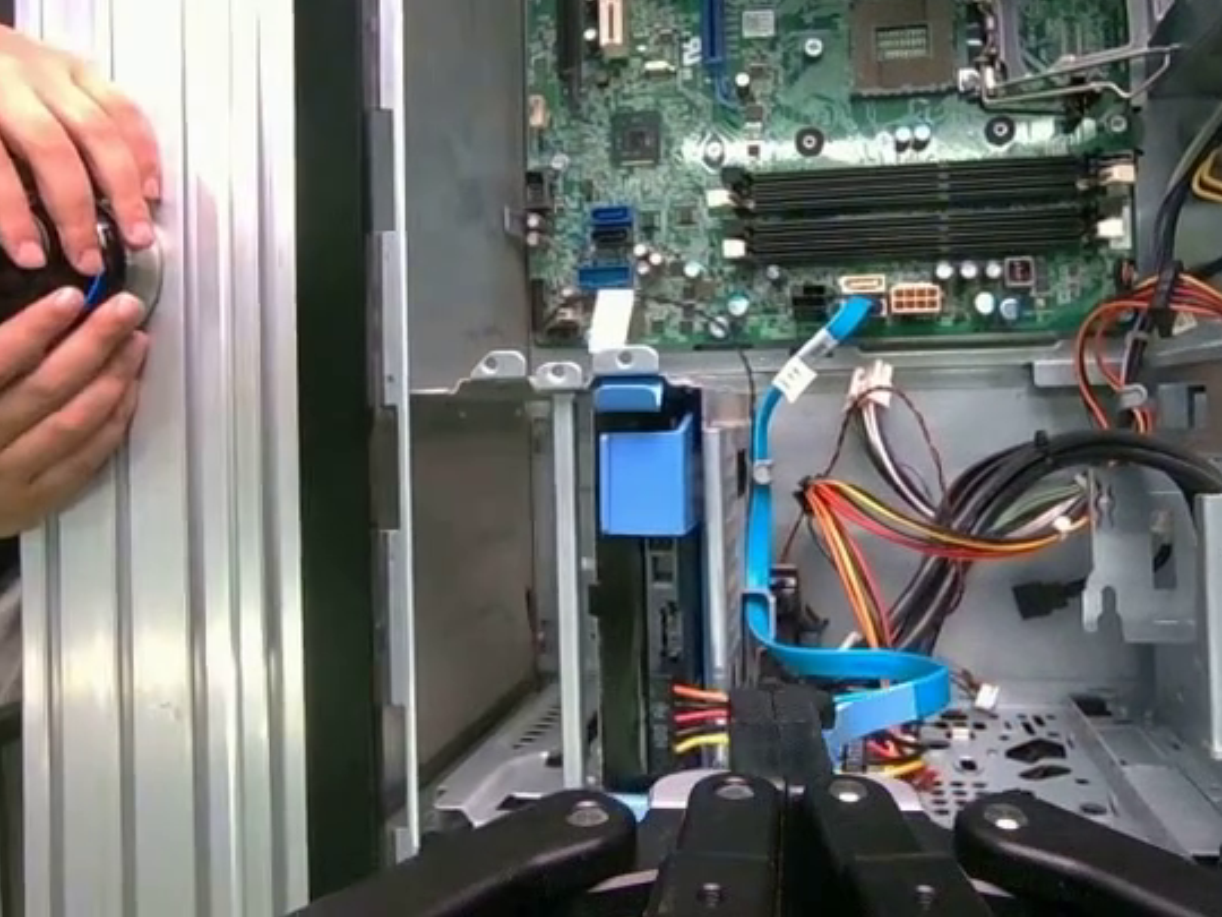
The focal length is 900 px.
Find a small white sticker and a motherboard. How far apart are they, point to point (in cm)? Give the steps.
Small white sticker: pixel (761, 23), depth ≈ 36.7 cm
Motherboard: pixel (831, 60), depth ≈ 36.3 cm
Offset across the image ≈ 3.3 cm
Depth offset = 36.7 - 36.3 = 0.4 cm
Straight-line distance = sqrt(offset across the image^2 + depth offset^2) = sqrt(3.3^2 + 0.4^2) = 3.3 cm
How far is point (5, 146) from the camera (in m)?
0.37
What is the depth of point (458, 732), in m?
0.29
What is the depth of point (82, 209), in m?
0.39
